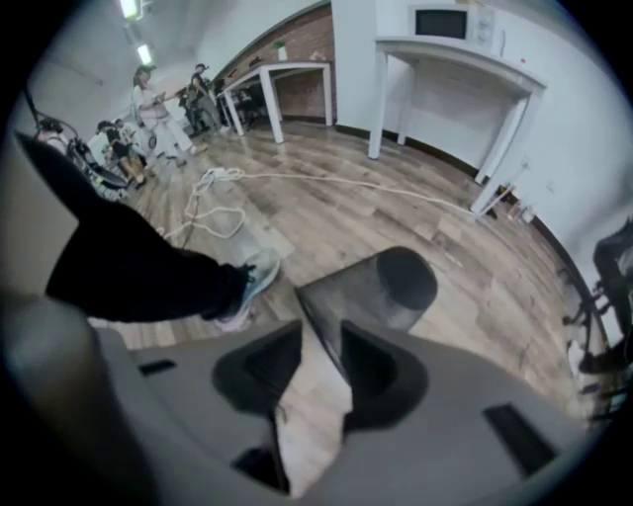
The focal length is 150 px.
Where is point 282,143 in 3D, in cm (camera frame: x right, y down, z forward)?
(-35.8, -100.6, 123.3)

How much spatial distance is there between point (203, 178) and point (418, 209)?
152.0 centimetres

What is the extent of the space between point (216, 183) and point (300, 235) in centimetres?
89.9

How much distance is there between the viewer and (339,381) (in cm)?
30.9

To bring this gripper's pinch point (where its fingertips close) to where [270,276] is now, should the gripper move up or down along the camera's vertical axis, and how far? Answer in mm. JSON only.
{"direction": "down", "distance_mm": 39}

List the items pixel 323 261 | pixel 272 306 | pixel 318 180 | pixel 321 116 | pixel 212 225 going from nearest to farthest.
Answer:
1. pixel 272 306
2. pixel 323 261
3. pixel 212 225
4. pixel 318 180
5. pixel 321 116

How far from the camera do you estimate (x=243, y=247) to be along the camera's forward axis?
57.5 centimetres

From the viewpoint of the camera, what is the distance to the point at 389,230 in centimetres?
57.1

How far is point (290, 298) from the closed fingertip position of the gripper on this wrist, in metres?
0.369

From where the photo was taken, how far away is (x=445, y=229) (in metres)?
0.552

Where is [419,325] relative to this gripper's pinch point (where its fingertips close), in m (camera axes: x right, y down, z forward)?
(0.309, 0.181, 0.259)

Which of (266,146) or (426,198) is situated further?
(266,146)

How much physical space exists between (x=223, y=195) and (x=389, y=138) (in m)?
1.512

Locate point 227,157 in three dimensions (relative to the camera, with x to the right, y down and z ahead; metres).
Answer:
(-0.935, -0.925, 1.233)

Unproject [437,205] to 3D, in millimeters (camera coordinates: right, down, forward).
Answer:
(621, -226, 641)

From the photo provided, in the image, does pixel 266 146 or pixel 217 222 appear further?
pixel 266 146

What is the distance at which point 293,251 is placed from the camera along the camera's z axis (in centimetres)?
54.8

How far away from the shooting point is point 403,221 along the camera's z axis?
0.592 m

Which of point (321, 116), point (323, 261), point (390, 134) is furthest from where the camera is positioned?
point (321, 116)

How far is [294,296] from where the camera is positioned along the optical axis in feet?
1.483

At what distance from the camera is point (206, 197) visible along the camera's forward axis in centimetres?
84.2

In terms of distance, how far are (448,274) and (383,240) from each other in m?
0.283

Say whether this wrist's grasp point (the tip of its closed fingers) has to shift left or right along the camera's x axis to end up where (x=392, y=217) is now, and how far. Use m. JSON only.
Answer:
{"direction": "right", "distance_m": 0.328}

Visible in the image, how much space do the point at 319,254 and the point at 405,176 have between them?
0.755 m

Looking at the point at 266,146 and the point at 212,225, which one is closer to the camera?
the point at 212,225

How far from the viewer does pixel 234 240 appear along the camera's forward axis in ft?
1.967

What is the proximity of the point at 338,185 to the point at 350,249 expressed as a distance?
0.413 meters
